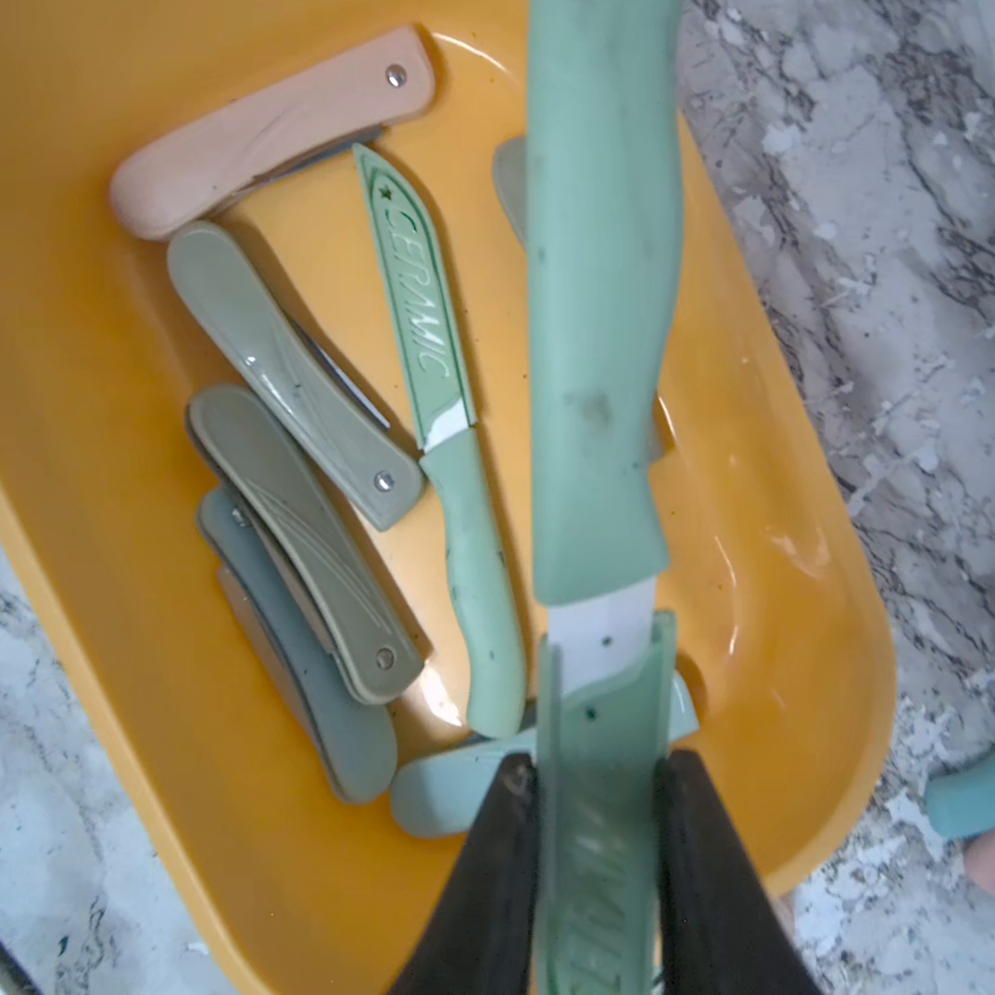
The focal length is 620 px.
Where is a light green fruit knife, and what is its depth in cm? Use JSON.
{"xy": [248, 448], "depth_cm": 17.6}
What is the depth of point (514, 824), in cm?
7.7
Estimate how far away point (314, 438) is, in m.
0.18
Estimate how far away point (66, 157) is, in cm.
16.2
